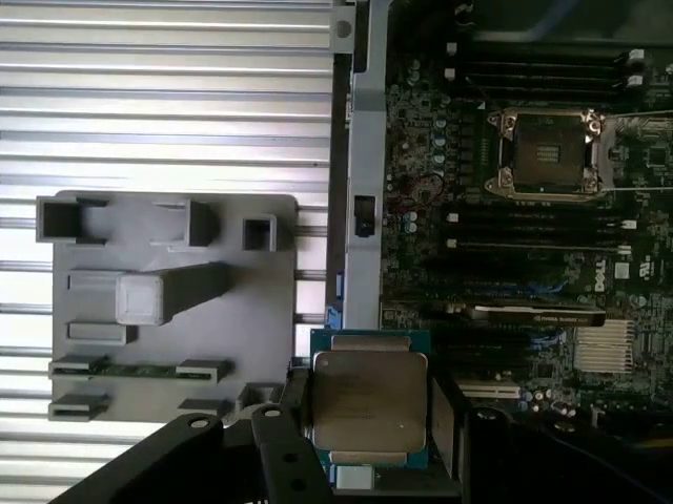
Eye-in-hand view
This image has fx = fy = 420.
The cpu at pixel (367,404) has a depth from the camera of 16 centimetres.
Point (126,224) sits 37 centimetres from the camera.
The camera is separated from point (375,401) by 16 centimetres.
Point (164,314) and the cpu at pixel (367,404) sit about 14 centimetres from each other.
